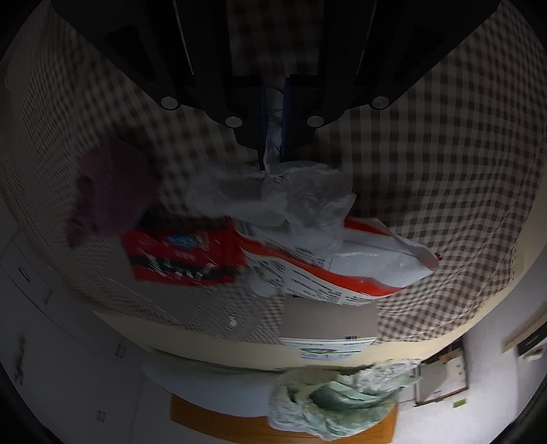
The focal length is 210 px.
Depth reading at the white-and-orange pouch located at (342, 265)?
Its depth is about 10.3 cm.
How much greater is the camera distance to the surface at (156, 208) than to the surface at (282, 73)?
The surface at (156, 208) is farther by 7.2 cm.
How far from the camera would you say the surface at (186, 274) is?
Somewhere near 16.5 cm.
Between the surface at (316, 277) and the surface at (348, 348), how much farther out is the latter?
Around 3.1 cm, I think.
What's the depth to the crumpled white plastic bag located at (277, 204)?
About 10.5 cm from the camera.
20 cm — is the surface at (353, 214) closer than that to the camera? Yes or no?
yes
